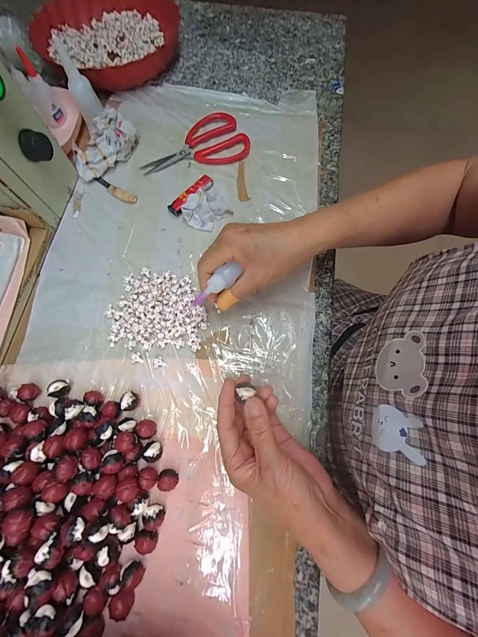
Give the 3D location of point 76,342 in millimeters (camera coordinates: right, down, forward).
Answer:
(-196, 29, 315)

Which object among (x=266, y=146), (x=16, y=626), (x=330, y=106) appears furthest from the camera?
(x=330, y=106)

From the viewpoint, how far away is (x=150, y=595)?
242 mm

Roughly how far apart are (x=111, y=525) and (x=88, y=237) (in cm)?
33.8

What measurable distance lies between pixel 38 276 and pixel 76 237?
0.072m

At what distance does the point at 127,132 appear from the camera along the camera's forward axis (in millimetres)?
393

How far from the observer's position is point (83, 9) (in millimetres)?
502

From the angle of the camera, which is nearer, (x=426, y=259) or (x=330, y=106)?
(x=426, y=259)

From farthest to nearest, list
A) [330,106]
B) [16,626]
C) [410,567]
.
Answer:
[330,106] → [16,626] → [410,567]

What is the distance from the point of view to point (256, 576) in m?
0.246

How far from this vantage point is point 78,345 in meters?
0.314

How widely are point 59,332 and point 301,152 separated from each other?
0.432 meters

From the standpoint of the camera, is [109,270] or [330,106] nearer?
[109,270]

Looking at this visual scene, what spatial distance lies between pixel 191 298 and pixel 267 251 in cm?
11.8

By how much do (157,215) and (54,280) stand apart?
0.526 ft

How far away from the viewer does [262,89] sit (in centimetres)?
46.9

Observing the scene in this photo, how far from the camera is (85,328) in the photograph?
1.053ft

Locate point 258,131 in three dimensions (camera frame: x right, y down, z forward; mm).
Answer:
(31, -300, 419)

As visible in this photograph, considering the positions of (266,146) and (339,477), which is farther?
(266,146)

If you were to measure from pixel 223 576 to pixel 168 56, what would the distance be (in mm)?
752

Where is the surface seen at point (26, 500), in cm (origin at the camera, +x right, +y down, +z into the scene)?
(-18.7, 16.0, 23.0)

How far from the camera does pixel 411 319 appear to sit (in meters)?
0.212

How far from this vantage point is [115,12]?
0.516m
